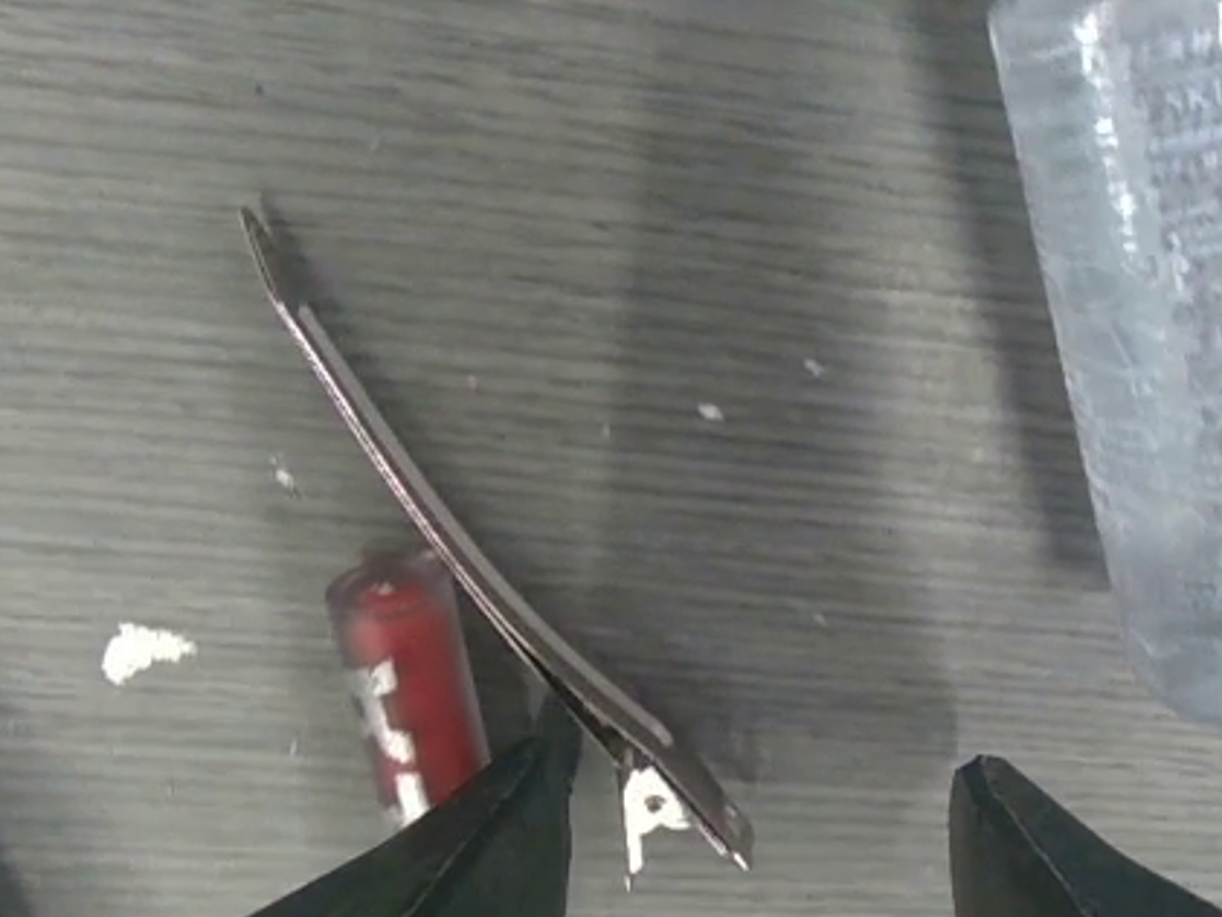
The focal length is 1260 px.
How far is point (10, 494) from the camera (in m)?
0.127
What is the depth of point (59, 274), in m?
0.117
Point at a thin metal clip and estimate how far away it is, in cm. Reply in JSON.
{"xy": [671, 787], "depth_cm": 15.0}
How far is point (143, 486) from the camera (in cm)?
12.8
